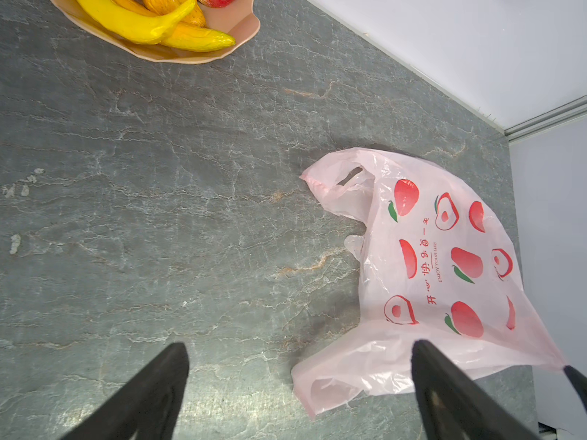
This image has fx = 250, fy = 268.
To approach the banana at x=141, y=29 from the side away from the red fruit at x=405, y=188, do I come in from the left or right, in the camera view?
Left.
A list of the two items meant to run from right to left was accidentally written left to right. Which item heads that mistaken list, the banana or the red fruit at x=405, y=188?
The banana.
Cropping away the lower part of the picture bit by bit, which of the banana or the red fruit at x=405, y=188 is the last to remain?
The banana.
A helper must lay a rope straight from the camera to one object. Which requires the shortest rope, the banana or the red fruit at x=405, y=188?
The banana.
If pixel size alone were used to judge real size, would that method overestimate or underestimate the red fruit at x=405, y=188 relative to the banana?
Underestimate.
